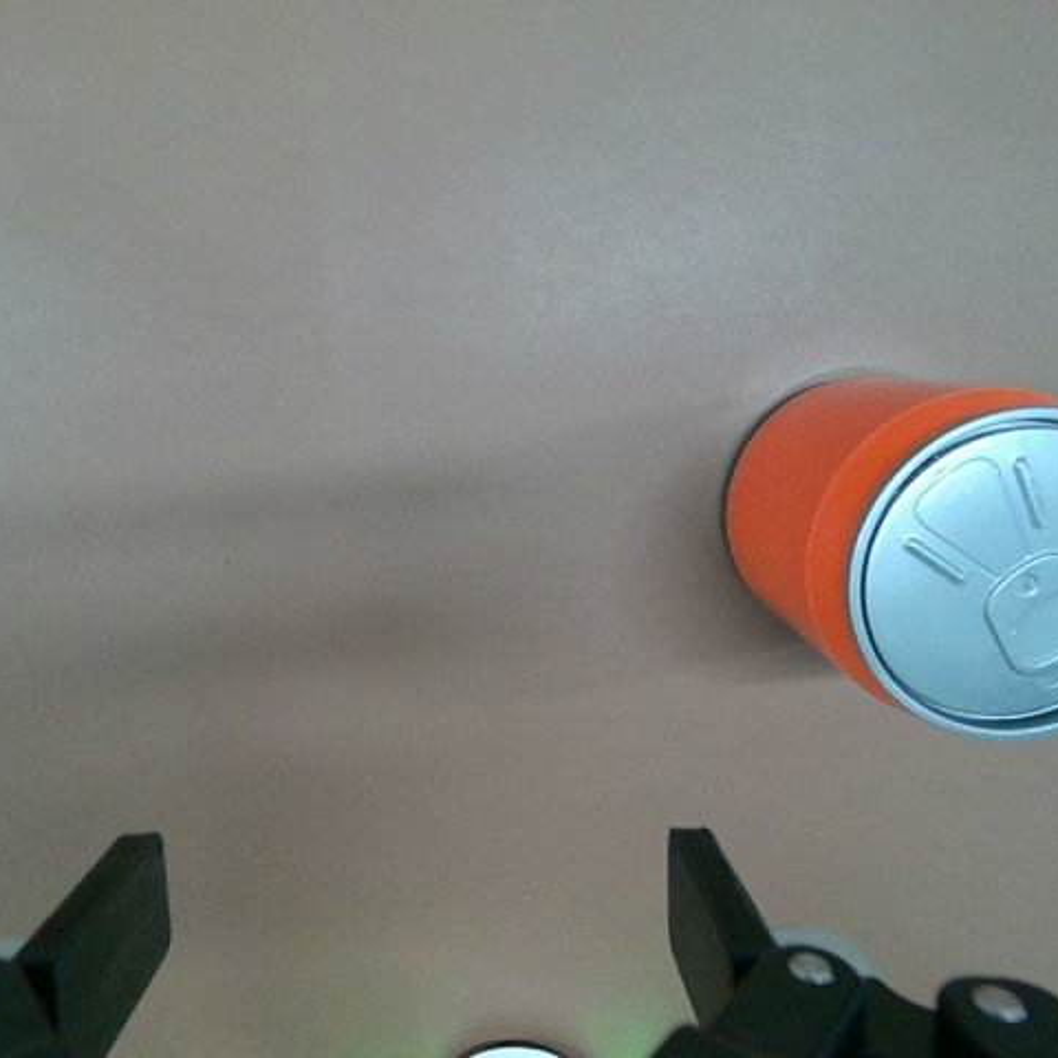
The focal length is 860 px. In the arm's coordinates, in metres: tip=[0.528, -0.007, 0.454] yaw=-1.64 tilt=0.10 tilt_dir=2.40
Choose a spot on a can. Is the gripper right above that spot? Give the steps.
Can: at (966, 541)
Going straight down, the gripper lands at: (492, 494)
Error right in the image ≈ 0.231 m
Error up in the image ≈ 0.008 m (measured parallel to the ground, though from here the point appears below the landing spot)
Image right, in the arm's axes = (cos(yaw), sin(yaw)) = (cos(-1.64), sin(-1.64)) = (-0.069, -0.998)
Image up, in the arm's axes = (-sin(yaw), cos(yaw)) = (0.998, -0.069)
Move = error right × image right + error up × image up = 0.231 × (-0.069, -0.998) + 0.008 × (0.998, -0.069) = (-0.008, -0.231) m
Goal = tip + move = (0.528, -0.007) + (-0.008, -0.231) = (0.520, -0.238) m
Distance to move = √((-0.008)² + (-0.231)²) = 0.231 m
Lined up (within 0.02 m)? 0.231 ≥ 0.02, so no
